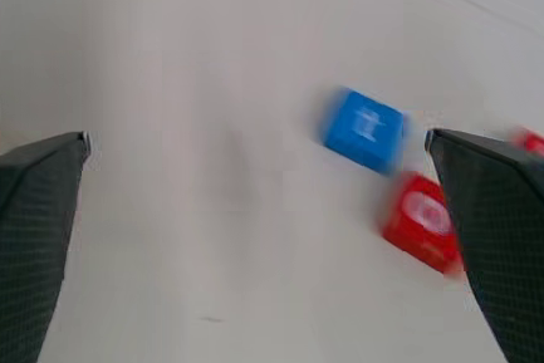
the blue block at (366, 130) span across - 3.1 centimetres
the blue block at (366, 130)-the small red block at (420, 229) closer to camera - the small red block
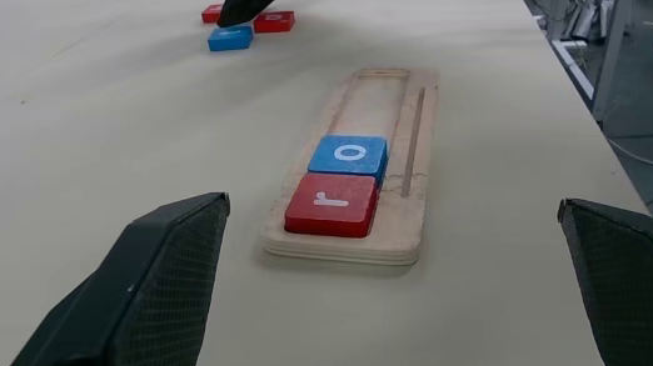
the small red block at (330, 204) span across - 3.2 centimetres
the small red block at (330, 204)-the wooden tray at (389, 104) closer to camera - the small red block
